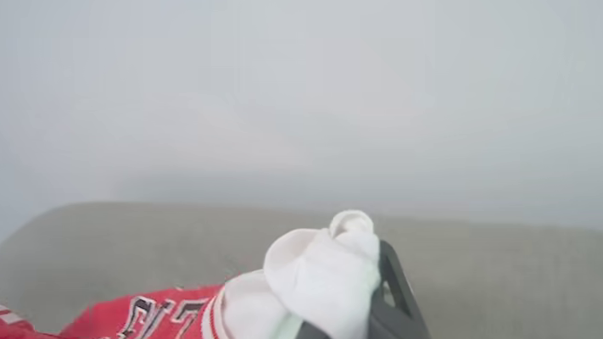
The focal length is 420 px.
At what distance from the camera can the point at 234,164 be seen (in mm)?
675

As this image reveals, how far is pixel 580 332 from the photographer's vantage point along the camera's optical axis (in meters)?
0.278

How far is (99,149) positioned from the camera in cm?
76.9

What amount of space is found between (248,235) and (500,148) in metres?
0.309

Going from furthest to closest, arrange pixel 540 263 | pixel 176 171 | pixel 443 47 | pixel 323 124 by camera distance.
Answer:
pixel 176 171 → pixel 323 124 → pixel 443 47 → pixel 540 263

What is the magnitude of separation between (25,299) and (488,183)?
557 millimetres

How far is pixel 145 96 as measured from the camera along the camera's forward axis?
64.5 centimetres

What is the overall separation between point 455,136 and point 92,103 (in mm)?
556

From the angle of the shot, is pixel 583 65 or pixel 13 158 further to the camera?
pixel 13 158

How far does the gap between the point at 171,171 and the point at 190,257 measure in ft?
1.007

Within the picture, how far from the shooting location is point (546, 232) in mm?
361

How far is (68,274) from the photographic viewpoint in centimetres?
51.1

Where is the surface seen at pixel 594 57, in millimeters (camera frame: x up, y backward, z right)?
(108, -366, 278)

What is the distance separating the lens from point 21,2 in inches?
23.94

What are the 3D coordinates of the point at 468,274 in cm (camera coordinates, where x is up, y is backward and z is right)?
(-9.1, -34.6, 14.5)

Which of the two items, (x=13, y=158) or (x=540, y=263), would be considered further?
(x=13, y=158)

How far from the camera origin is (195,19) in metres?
0.519

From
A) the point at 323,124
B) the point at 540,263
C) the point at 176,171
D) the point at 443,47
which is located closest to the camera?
the point at 540,263

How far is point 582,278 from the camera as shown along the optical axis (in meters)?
0.313

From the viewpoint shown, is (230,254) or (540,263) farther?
(230,254)

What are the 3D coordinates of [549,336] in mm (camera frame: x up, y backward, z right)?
(-123, -283, 182)

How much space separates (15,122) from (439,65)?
0.696 m

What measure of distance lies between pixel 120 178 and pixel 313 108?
1.379 ft
